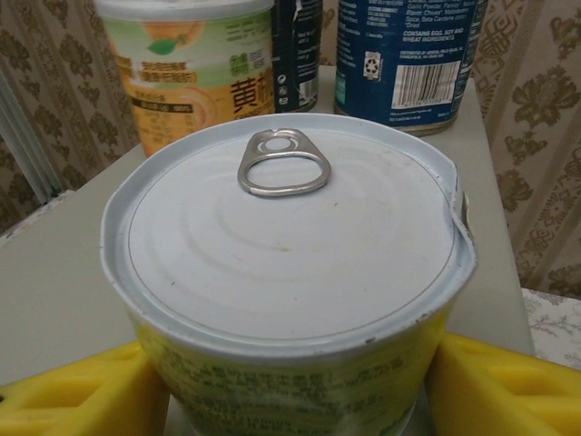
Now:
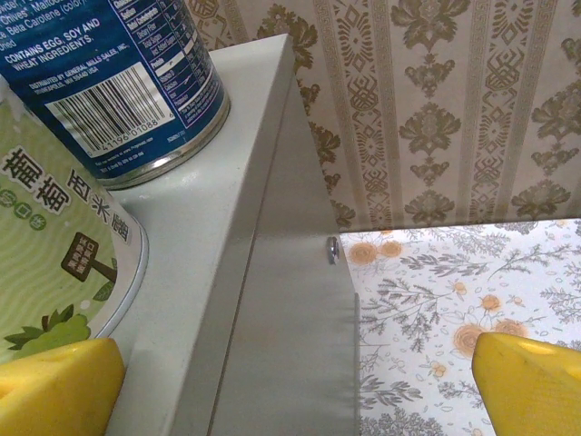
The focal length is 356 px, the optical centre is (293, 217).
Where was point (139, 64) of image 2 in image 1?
[459, 61]
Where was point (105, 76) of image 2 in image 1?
[443, 61]
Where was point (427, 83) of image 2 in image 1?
[518, 153]
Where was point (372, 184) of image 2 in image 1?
hidden
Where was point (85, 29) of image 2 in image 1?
[455, 32]
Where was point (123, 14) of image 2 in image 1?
[471, 31]
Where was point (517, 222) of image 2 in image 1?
[548, 294]
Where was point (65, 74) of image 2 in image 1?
[427, 52]
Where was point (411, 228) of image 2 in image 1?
hidden
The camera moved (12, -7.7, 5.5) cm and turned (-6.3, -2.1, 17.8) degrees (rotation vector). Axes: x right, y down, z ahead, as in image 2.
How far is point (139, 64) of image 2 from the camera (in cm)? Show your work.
Match in image 1: (459, 61)
Lens distortion: small
Corrected for the turn = (459, 61) rotated by (6.3, 2.1, -17.8) degrees = (419, -41)
Parallax in x = 419 - 139 = 280 px
Pixels from centre = 419 - 293 = 126 px
Depth = (focal length * move right - pixels from centre * move ahead) / parallax = (356 * 12 - 126 * 5.5) / 280 = (4272 - 693) / 280 = 3579 / 280 = 12.8 cm
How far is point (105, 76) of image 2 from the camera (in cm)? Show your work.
Match in image 1: (443, 61)
Lens distortion: small
Corrected for the turn = (443, 61) rotated by (6.3, 2.1, -17.8) degrees = (403, -35)
Parallax in x = 403 - 105 = 298 px
Pixels from centre = 403 - 293 = 110 px
Depth = (focal length * move right - pixels from centre * move ahead) / parallax = (356 * 12 - 110 * 5.5) / 298 = (4272 - 605) / 298 = 3667 / 298 = 12.3 cm
